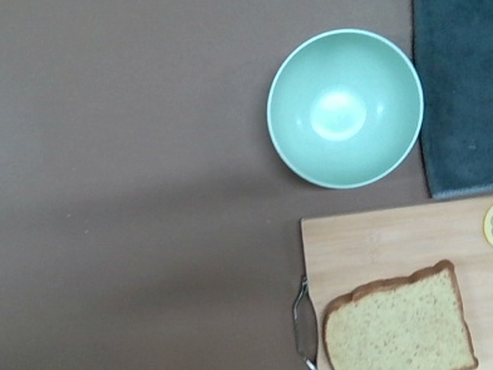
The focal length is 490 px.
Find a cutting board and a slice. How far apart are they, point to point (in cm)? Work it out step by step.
Cutting board: pixel (354, 250), depth ≈ 48.8 cm
Slice: pixel (393, 333), depth ≈ 48.8 cm
Offset in the image plane ≈ 9.2 cm
Depth offset = 48.8 − 48.8 = 0.0 cm
Distance = √(offset in the image plane² + depth offset²) = √(9.2² + 0.0²) = 9.2 cm
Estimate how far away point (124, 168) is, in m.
0.494
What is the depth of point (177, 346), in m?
0.533
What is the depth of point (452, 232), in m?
0.477
